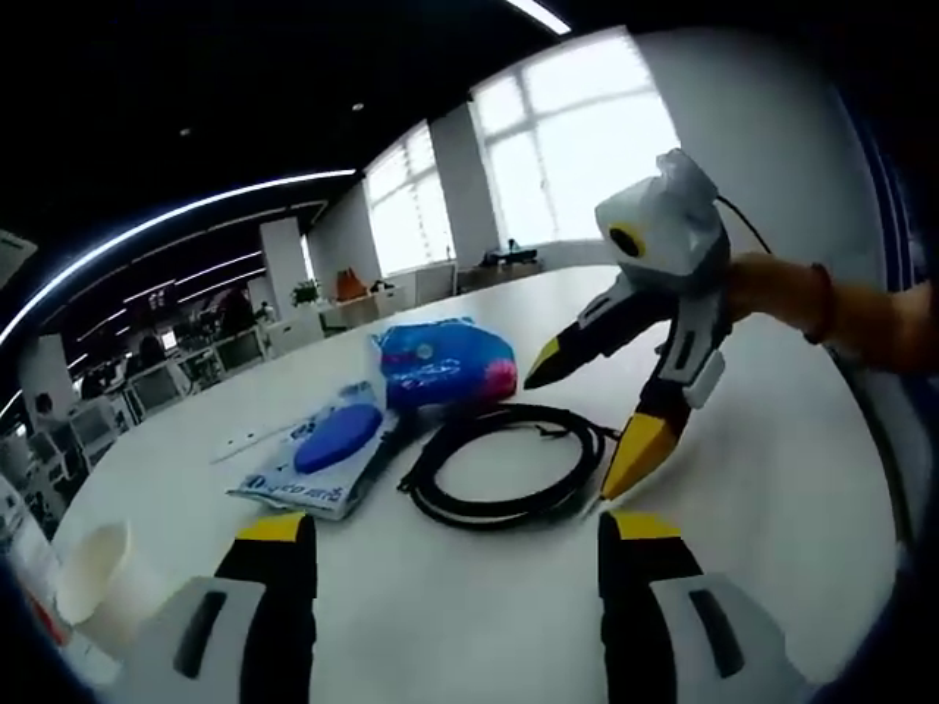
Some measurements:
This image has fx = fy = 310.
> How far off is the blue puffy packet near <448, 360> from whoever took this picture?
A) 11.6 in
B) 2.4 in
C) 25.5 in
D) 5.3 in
A
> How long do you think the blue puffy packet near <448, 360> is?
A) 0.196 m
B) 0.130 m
B
